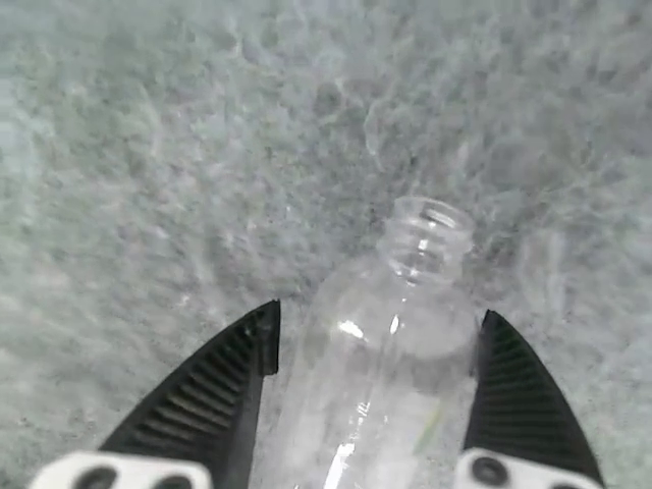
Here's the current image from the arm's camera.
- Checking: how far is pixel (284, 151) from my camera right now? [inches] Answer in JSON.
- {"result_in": 4.7}
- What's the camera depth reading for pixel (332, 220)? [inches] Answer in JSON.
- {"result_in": 5.0}
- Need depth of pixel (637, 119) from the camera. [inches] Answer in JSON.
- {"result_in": 4.4}
